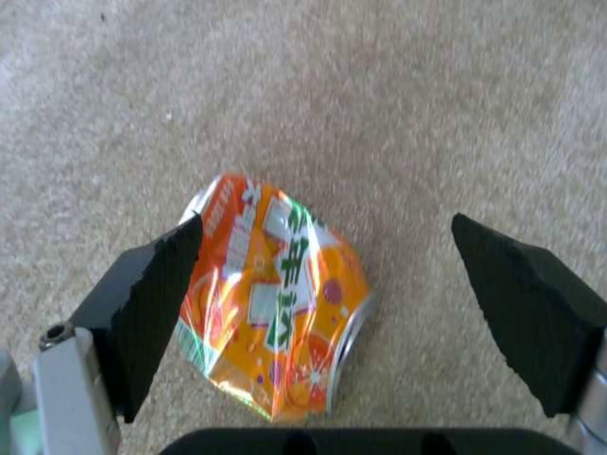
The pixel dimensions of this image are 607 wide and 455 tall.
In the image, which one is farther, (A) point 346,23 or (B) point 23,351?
(A) point 346,23

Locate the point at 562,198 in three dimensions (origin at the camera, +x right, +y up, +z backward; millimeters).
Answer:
(208, 17, -244)

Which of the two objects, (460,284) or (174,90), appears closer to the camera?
(460,284)

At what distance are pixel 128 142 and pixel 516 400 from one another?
351 millimetres

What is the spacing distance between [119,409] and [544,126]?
334 millimetres

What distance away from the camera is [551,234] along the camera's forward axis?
9.29 inches

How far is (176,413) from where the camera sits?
0.215 m

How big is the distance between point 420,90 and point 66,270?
331 millimetres

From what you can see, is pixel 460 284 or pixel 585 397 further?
pixel 460 284

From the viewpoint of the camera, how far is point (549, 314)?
0.080m

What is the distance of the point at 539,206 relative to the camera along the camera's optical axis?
24.3 cm

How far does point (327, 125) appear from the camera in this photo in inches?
11.05

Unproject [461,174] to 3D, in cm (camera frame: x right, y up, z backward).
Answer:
(13.2, 3.3, -25.7)

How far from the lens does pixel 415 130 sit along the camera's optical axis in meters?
0.273

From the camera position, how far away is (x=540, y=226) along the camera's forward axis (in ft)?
0.783

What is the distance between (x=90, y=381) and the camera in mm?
64

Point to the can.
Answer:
(278,297)

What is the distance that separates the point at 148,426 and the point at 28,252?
162 millimetres
